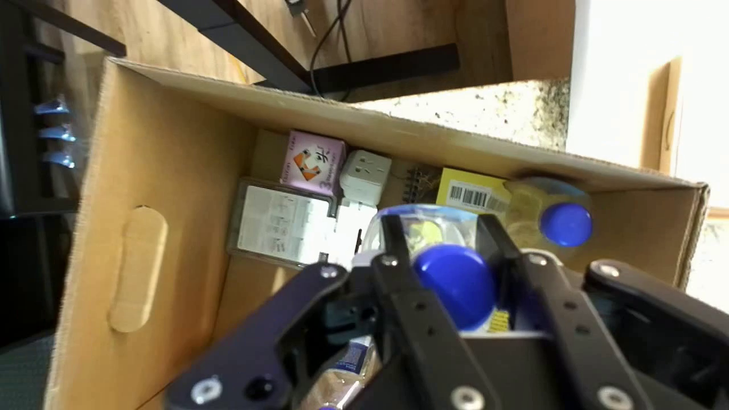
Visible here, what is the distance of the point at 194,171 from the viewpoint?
0.40 m

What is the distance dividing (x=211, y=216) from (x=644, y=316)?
1.381 feet

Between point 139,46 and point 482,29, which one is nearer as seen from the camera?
point 482,29

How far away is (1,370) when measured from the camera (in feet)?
5.00

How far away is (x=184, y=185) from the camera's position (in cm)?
38.9

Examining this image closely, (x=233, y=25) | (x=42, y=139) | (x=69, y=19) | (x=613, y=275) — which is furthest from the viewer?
(x=42, y=139)

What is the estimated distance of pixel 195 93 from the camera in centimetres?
33.9

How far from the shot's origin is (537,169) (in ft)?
1.08

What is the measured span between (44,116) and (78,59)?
0.23 meters

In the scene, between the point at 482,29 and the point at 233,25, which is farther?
the point at 482,29

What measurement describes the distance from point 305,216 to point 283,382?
0.42 m

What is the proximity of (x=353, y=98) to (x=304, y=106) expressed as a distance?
3.441ft

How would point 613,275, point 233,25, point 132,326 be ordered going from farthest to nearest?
1. point 233,25
2. point 132,326
3. point 613,275

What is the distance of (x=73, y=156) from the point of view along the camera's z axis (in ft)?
4.79

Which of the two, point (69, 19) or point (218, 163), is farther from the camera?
point (69, 19)

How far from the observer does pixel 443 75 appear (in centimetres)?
126.3

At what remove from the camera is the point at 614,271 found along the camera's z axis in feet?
0.40

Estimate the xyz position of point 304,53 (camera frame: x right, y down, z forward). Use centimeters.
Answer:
(-19.7, -47.6, 130.6)

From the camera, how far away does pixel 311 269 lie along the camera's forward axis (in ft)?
0.40

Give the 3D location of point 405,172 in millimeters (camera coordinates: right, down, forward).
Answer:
(46, -40, 499)

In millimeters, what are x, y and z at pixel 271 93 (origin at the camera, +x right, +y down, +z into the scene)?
(-62, -73, 271)

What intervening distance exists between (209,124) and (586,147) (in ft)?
1.34

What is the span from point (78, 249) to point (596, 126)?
0.51 meters
